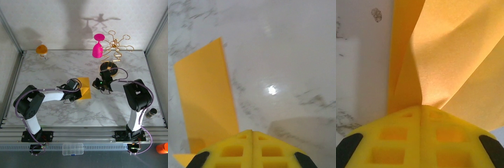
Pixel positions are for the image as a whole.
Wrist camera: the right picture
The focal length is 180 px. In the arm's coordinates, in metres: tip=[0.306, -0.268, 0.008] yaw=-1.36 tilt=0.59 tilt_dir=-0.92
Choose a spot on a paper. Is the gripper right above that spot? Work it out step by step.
Paper: pixel (466, 36)
Spot straight below the gripper: (420, 115)
Offset right in the image ≈ 0.025 m
Offset up in the image ≈ 0.041 m
Image right, in the arm's axes = (cos(yaw), sin(yaw)) = (cos(-1.36), sin(-1.36)) = (0.209, -0.978)
Image up, in the arm's axes = (-sin(yaw), cos(yaw)) = (0.978, 0.209)
Move = offset right × image right + offset up × image up = 0.025 × (0.209, -0.978) + 0.041 × (0.978, 0.209) = (0.045, -0.016) m
Target = tip + move = (0.306, -0.268) + (0.045, -0.016) = (0.351, -0.284) m
Distance to move = √(0.045² + (-0.016)²) = 0.048 m
Lined up (within 0.02 m)? 0.048 ≥ 0.02, so no
